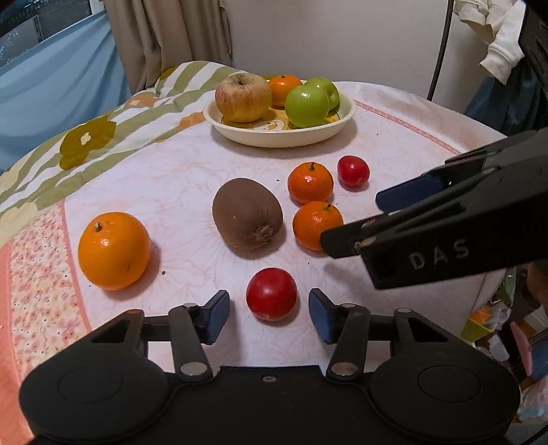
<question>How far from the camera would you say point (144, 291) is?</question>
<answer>Around 17.5 cm.</answer>
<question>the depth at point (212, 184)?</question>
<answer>Estimated at 24.6 cm.</answer>
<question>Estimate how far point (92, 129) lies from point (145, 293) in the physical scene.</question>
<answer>About 87.6 cm.</answer>
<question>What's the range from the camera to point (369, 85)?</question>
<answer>Point (369, 85) sits about 37.6 cm away.</answer>
